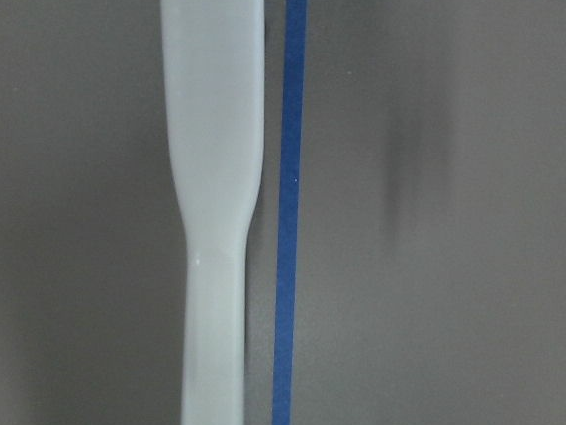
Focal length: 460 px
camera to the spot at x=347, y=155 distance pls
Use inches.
9.2
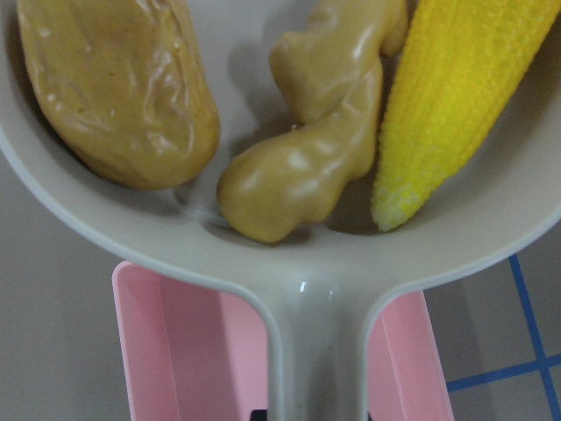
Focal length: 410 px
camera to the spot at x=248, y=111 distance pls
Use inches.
7.0
